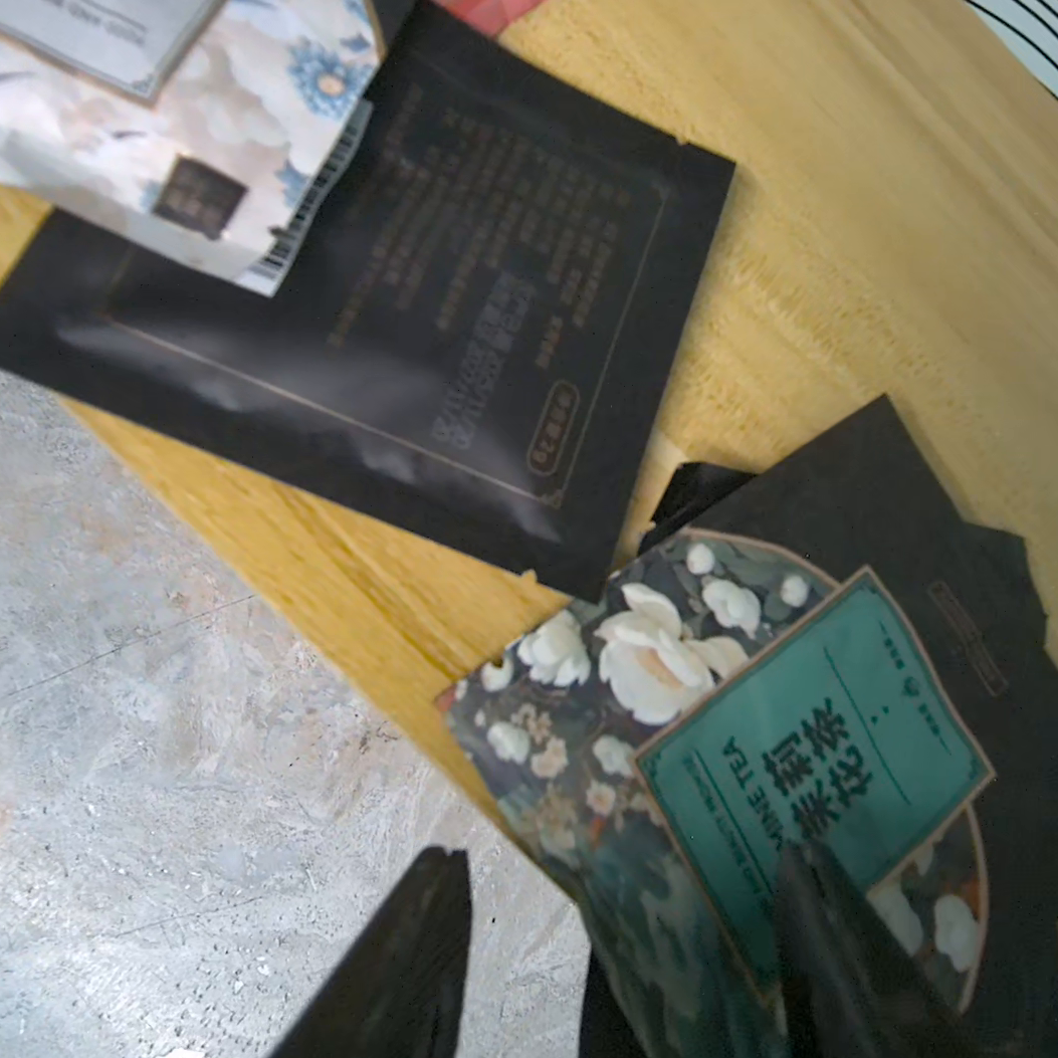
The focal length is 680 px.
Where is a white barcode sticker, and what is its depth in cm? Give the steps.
Pixel: (266, 273)
Endpoints: (253, 290), (368, 122)
Size in the image = √((368 − 253)² + (290 − 122)²) = 204 px
Real size ≈ 3.3 cm
Distance = focal length × real size / size in the image = 680 × 3.3 / 204 = 11.0 cm
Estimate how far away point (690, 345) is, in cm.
11.8
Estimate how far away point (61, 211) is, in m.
0.09
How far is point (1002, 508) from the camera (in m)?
0.13
